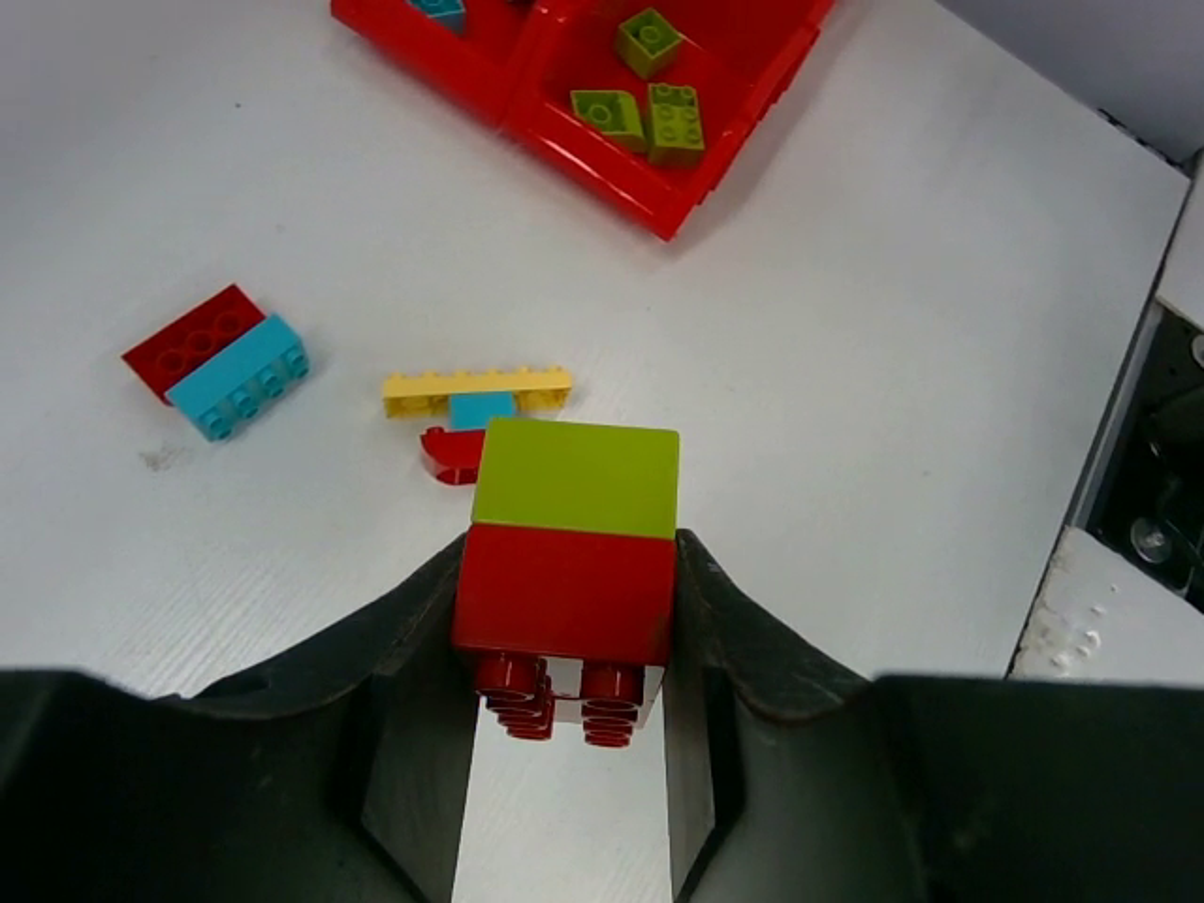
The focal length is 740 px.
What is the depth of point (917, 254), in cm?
49.5
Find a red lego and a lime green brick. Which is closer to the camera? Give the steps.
Red lego: at (185, 343), depth: about 35.4 cm
Lime green brick: at (554, 475), depth: about 11.3 cm
Depths: 11.3 < 35.4
Answer: lime green brick
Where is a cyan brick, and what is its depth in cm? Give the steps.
Location: (219, 396)
Endpoints: (190, 420), (299, 339)
Size in pixels = sqrt((299 - 190)^2 + (420 - 339)^2) = 136 px
Real size: about 6.2 cm
Distance from the camera = focal length * real size / size in pixels = 740 * 6.2 / 136 = 33.7 cm
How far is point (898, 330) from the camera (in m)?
0.47
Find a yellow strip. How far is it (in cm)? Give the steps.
Location: (540, 390)
Endpoints: (382, 397), (570, 387)
Size in pixels = sqrt((570 - 382)^2 + (397 - 387)^2) = 188 px
Real size: about 9.3 cm
Distance from the camera = focal length * real size / size in pixels = 740 * 9.3 / 188 = 36.6 cm
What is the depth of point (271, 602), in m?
0.35
